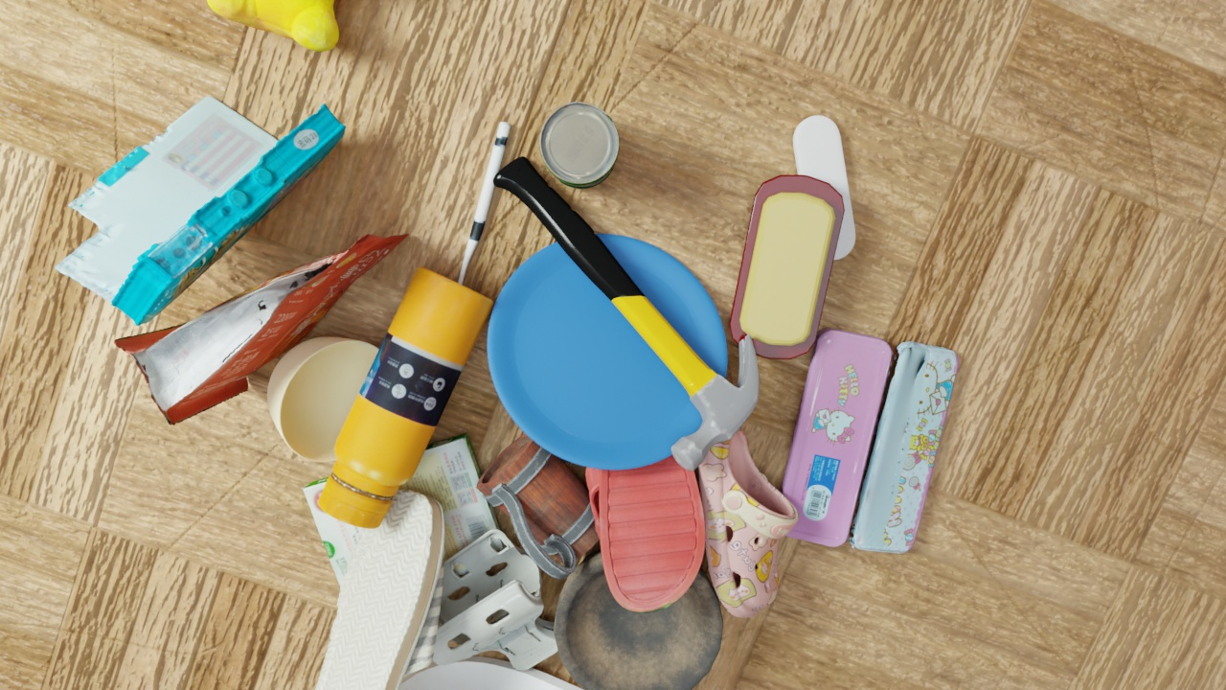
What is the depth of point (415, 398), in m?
0.763
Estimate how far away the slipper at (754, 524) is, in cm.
83.3
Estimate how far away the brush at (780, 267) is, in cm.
82.0
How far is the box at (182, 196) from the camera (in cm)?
74.0
